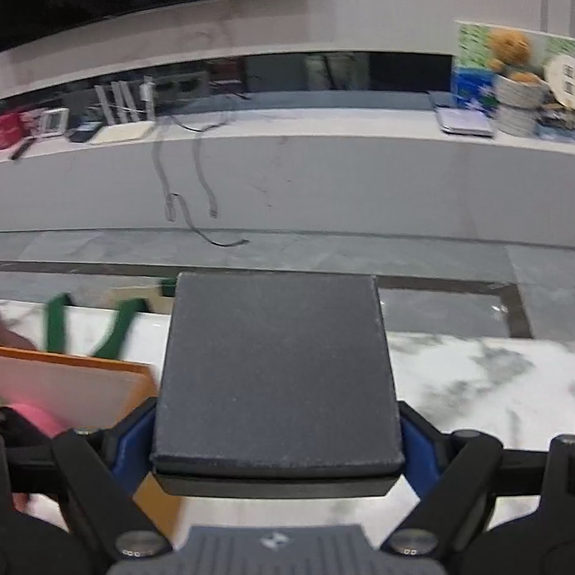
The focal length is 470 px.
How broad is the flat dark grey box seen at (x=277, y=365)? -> It's about 6 centimetres across.
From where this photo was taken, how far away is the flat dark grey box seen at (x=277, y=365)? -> I'd say 13 centimetres.
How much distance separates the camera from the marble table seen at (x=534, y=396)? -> Roughly 36 centimetres.
